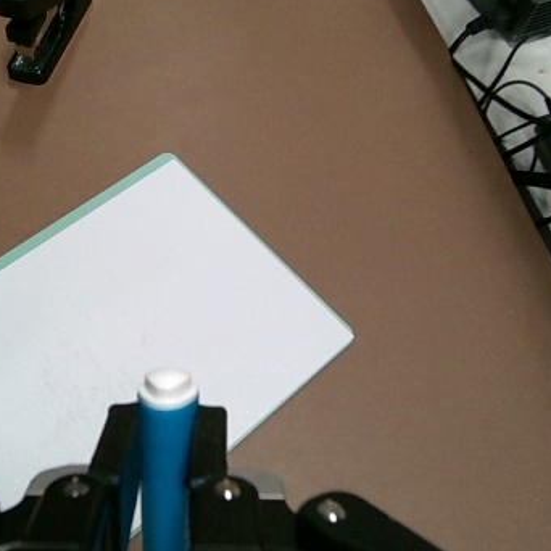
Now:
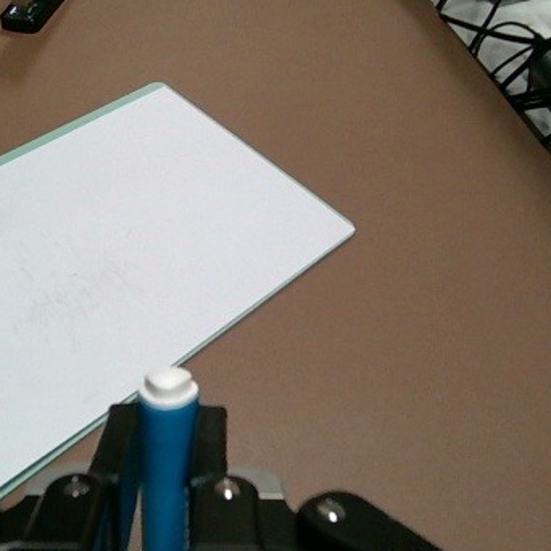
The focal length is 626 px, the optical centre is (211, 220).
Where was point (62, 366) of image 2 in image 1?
hidden
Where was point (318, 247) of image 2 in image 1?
[318, 357]
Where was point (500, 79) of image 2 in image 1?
[507, 146]
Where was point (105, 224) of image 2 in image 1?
[121, 330]
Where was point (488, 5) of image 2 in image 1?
[504, 46]
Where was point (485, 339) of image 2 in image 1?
[465, 458]
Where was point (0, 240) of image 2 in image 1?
[24, 348]
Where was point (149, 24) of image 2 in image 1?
[157, 74]
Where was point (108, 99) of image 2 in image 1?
[119, 173]
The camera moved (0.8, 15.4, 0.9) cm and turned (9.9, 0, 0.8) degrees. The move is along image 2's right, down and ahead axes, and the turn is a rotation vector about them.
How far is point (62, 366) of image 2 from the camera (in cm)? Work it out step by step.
Same point in image 1: hidden, so can't triangulate
Depth by eye ≈ 35.0 cm
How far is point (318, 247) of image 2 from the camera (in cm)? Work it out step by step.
Same point in image 1: (318, 357)
Lens distortion: small
With the camera's turn undone = (318, 357) rotated by (-9.9, 0, -0.8) degrees = (327, 474)
Shift in y = 474 - 247 = 227 px
Pixels from centre = 474 - 220 = 254 px
Depth = (focal length · move down - pixels from centre · move ahead) / shift = (626 · 15.4 - 254 · 0.9) / 227 = (9640.4 - 228.6) / 227 = 9411.8 / 227 = 41.5 cm
